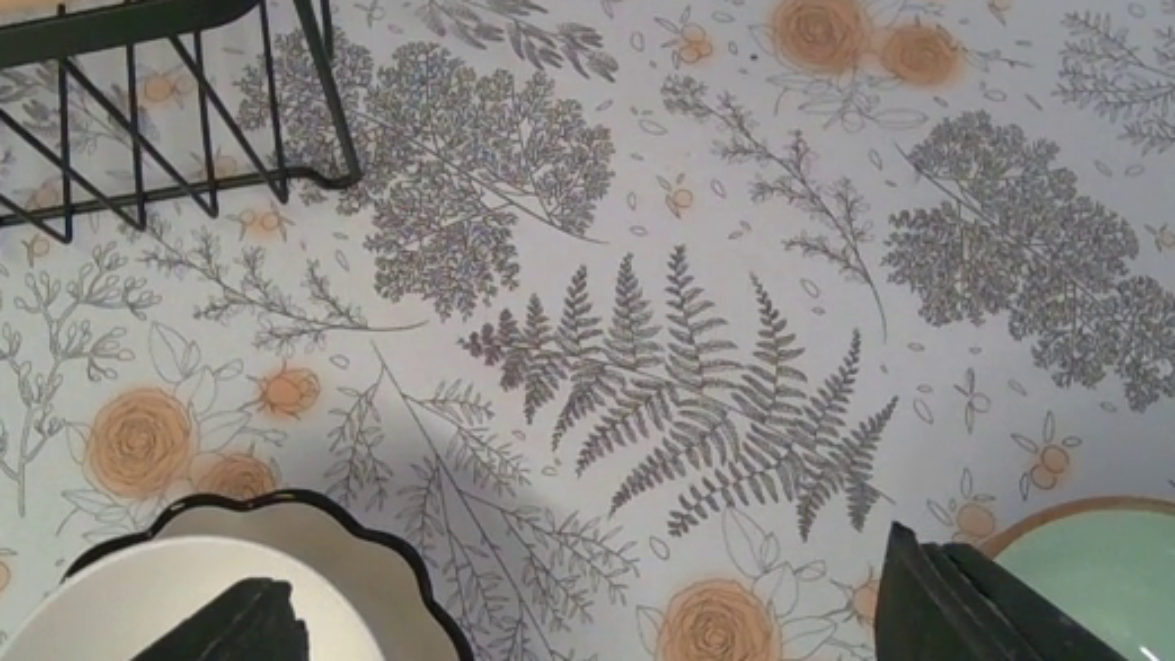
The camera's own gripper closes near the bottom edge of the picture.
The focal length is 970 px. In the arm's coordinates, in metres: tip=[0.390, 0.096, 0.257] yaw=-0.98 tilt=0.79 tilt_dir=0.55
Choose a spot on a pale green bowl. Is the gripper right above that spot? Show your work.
Pale green bowl: pixel (1164, 580)
Where the gripper would land: (571, 631)
Gap right in the picture ≈ 0.170 m
Gap up in the picture ≈ 0.013 m
Picture right, in the arm's axes = (cos(yaw), sin(yaw)) = (cos(-0.98), sin(-0.98)) = (0.557, -0.830)
Picture up, in the arm's axes = (-sin(yaw), cos(yaw)) = (0.830, 0.557)
Move = gap right × picture right + gap up × picture up = 0.170 × (0.557, -0.830) + 0.013 × (0.830, 0.557) = (0.105, -0.134) m
Goal = tip + move = (0.390, 0.096) + (0.105, -0.134) = (0.495, -0.038) m
Distance to move = √(0.105² + (-0.134)²) = 0.170 m
Lined up (within 0.02 m)? 0.170 ≥ 0.02, so no
